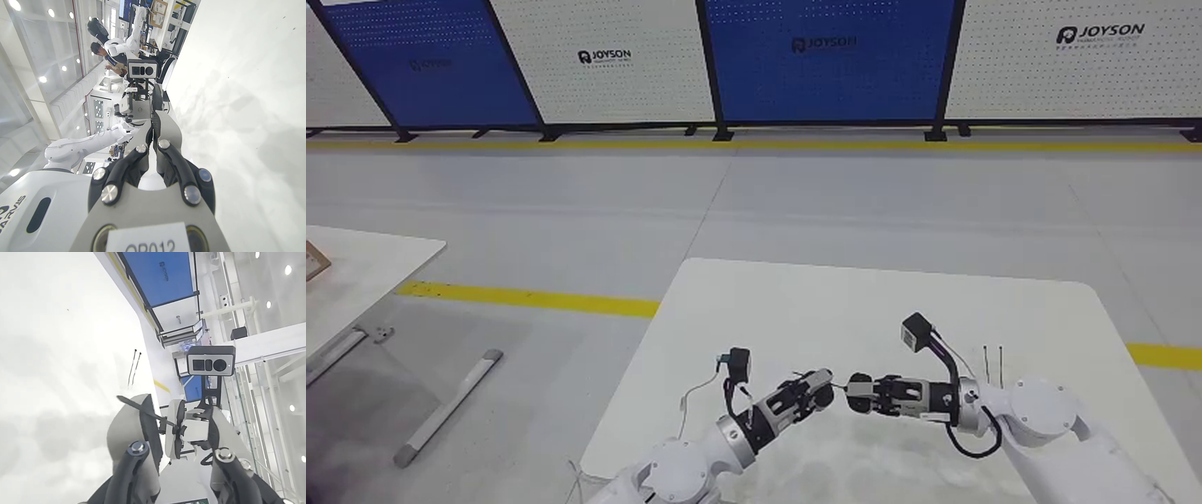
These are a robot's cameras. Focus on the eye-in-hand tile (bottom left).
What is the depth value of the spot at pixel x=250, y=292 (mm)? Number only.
4124
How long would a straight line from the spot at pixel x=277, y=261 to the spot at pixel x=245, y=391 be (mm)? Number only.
2762
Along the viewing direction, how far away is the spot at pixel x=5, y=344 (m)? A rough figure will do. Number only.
0.21
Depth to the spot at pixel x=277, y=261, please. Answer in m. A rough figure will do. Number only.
3.39
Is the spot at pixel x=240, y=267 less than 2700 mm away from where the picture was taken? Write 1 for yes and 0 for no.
0
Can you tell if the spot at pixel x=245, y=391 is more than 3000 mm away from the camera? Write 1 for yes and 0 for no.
1
